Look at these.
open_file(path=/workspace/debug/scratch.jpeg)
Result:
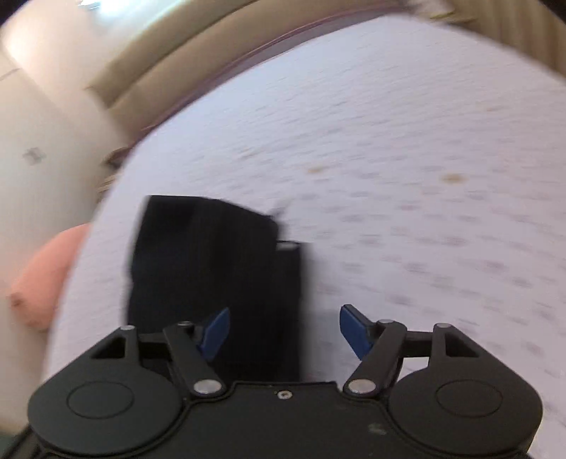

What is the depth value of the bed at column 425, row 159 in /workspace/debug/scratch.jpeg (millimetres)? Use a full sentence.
The bed at column 425, row 159 in /workspace/debug/scratch.jpeg appears at a camera distance of 337 millimeters.

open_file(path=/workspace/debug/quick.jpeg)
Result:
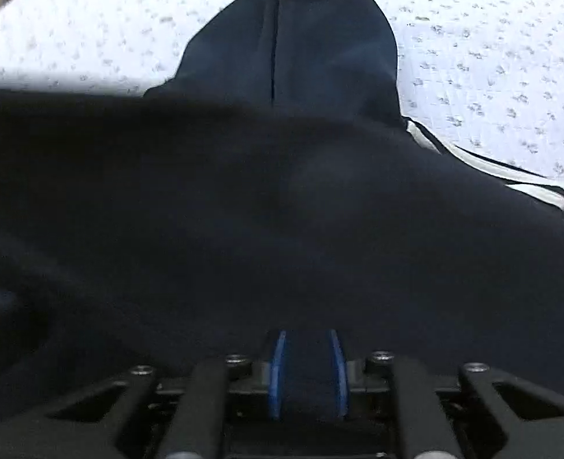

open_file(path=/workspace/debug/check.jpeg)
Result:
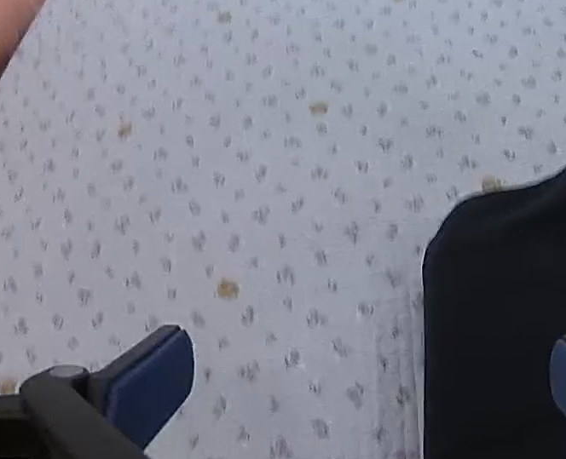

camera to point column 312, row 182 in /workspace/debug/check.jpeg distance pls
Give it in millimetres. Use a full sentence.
Point column 312, row 182 in /workspace/debug/check.jpeg appears at a camera distance of 515 millimeters.

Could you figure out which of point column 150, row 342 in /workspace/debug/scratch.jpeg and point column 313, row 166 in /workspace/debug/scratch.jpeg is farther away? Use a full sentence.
Of the two, point column 150, row 342 in /workspace/debug/scratch.jpeg and point column 313, row 166 in /workspace/debug/scratch.jpeg, the farther is point column 313, row 166 in /workspace/debug/scratch.jpeg.

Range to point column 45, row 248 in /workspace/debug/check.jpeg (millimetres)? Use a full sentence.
As far as I can tell, point column 45, row 248 in /workspace/debug/check.jpeg is 524 millimeters from the camera.

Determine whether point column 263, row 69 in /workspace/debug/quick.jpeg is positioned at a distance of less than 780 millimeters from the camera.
yes

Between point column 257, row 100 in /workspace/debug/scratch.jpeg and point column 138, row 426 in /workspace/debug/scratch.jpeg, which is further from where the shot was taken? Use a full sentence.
Of the pair point column 138, row 426 in /workspace/debug/scratch.jpeg and point column 257, row 100 in /workspace/debug/scratch.jpeg, the one farther out is point column 257, row 100 in /workspace/debug/scratch.jpeg.

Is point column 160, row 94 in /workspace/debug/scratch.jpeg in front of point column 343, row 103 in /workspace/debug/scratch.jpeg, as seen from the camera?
no

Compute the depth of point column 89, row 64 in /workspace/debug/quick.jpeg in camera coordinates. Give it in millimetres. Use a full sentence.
The depth of point column 89, row 64 in /workspace/debug/quick.jpeg is 465 millimeters.

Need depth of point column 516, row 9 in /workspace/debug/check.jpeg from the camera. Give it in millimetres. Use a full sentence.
Relative to the camera, point column 516, row 9 in /workspace/debug/check.jpeg sits at a depth of 612 millimeters.

